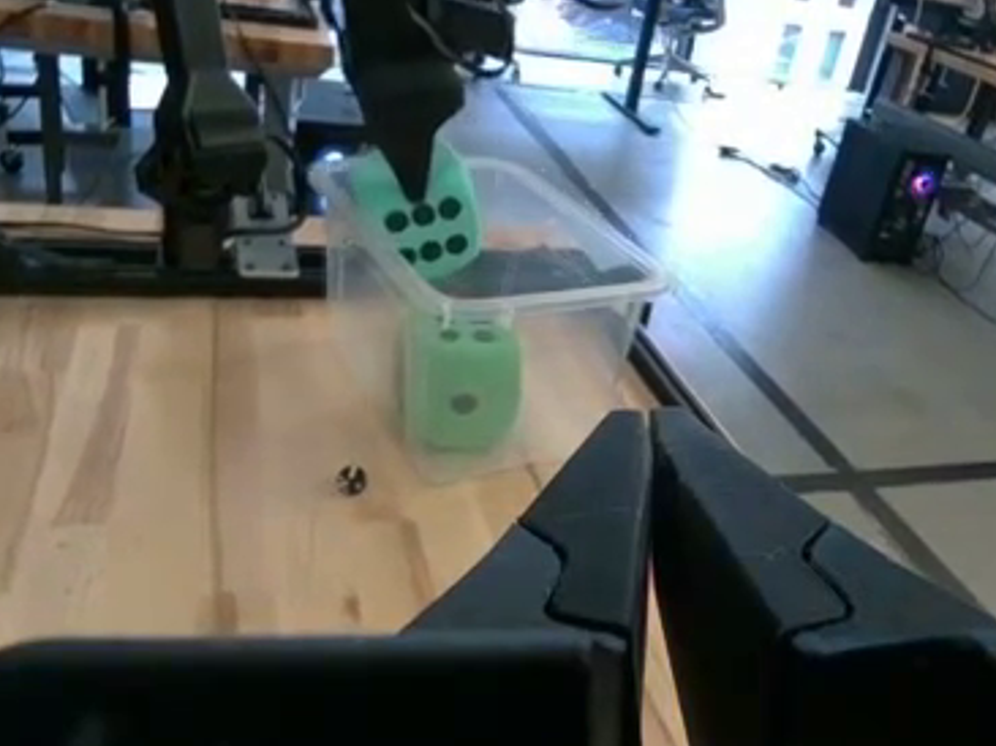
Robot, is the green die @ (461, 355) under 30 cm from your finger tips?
No.

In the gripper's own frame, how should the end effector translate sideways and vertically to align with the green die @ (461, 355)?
Left: 8.6 cm, down: 16.8 cm.

